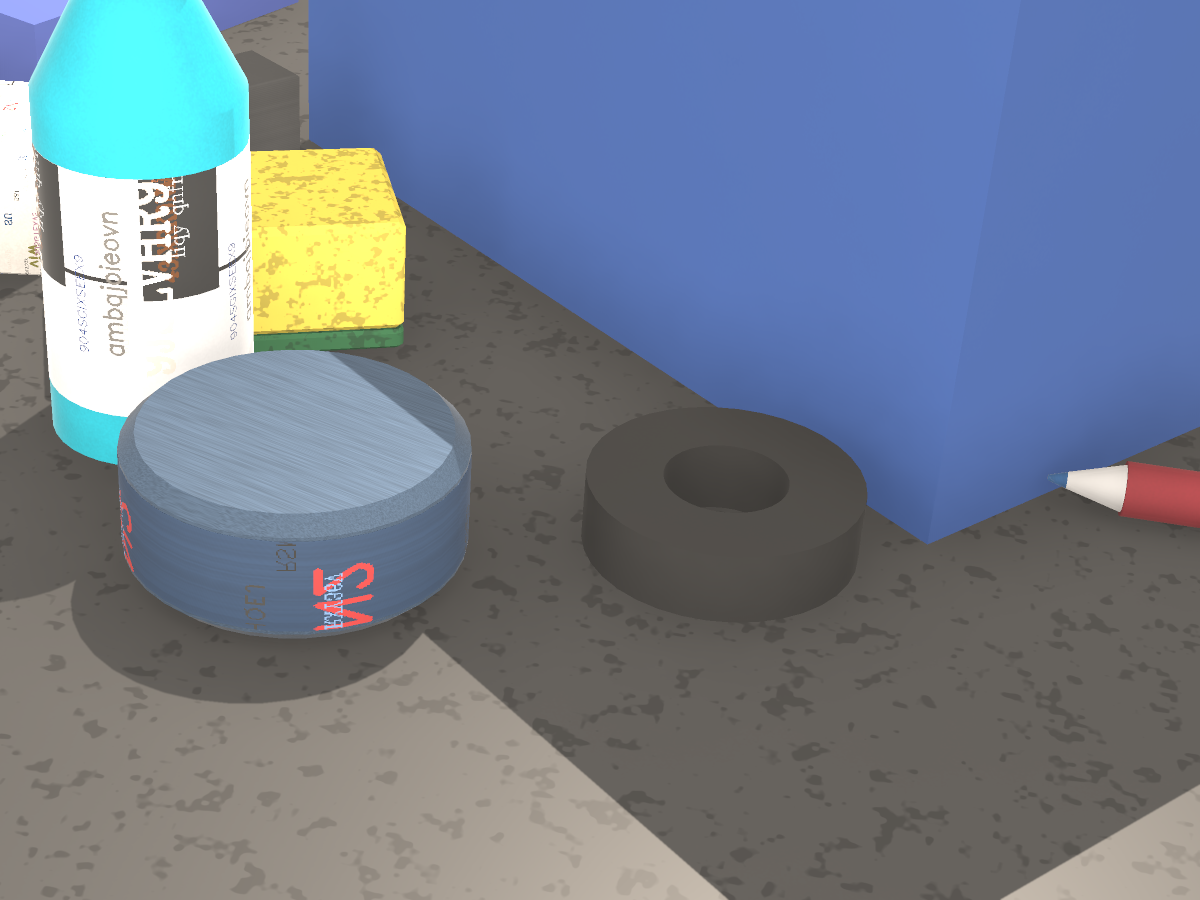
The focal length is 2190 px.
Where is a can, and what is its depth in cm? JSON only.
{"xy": [294, 493], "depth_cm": 50.4}
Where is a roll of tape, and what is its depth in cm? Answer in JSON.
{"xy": [716, 547], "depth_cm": 52.6}
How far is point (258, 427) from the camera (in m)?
0.528
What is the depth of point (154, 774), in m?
0.471
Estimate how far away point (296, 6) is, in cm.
87.3
